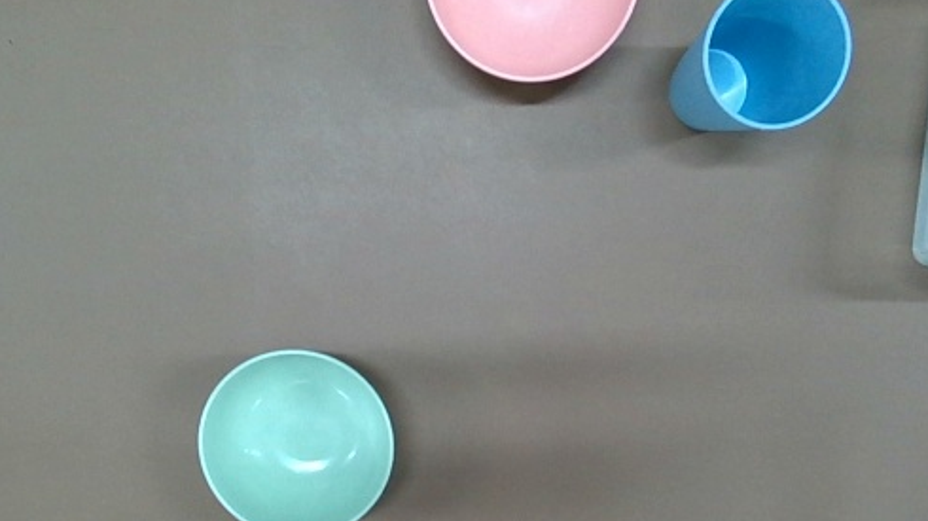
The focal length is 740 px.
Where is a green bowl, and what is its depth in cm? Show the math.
Pixel: (296, 440)
Edge pixels: (199, 445), (392, 445)
Size in pixels = 392 - 199 = 193 px
Real size ~ 13.5 cm
Depth = focal length * real size / size in pixels = 740 * 13.5 / 193 = 51.8 cm
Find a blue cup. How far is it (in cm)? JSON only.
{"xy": [767, 65], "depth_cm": 47.8}
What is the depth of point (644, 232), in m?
0.53
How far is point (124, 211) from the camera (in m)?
0.53
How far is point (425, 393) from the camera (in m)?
0.55
